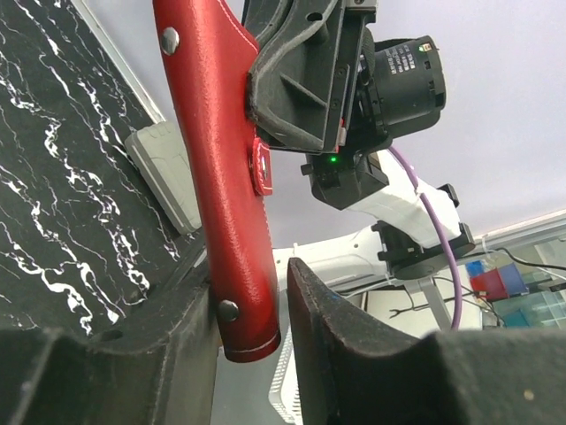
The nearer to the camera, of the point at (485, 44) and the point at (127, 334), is the point at (127, 334).
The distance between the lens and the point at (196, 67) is 10.6 centimeters.
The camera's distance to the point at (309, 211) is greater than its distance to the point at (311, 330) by 81.0 centimeters.
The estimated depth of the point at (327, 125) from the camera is 21.5 centimeters.
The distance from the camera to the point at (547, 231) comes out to 75.2 centimeters.
